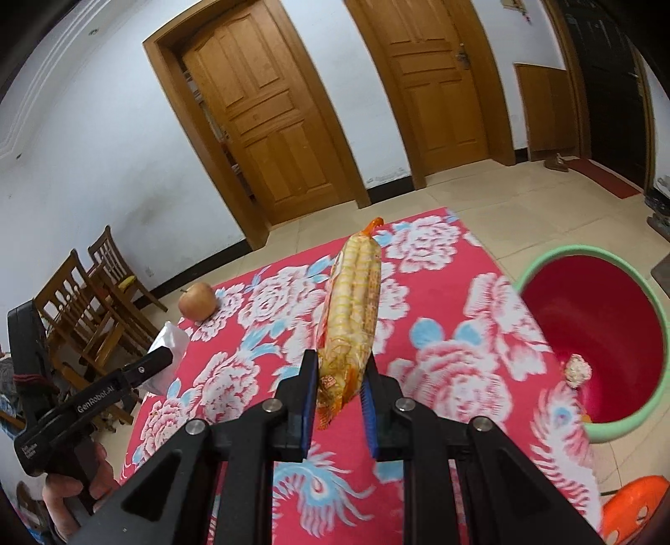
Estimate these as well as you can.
(1) does the spot at pixel (555, 260) sit further than 0.4 ft away from the lens
Solution: yes
(2) Distance of the spot at pixel (390, 156) from the lens (feet)?
Solution: The spot at pixel (390, 156) sits about 5.2 ft away.
(3) Compute the depth of the spot at pixel (192, 335) in camera coordinates. (in feet)
Solution: Depth: 1.3 ft.
(4) Out of the spot at pixel (238, 341) and the spot at pixel (134, 165), which is closer in?
Solution: the spot at pixel (238, 341)
(5) Say how far the spot at pixel (363, 216) is from the spot at pixel (238, 341). (in feet)
Solution: Around 5.0 ft.
(6) What depth would a depth sensor at the camera report for the spot at pixel (300, 153) (feet)?
Solution: Somewhere near 5.7 ft.
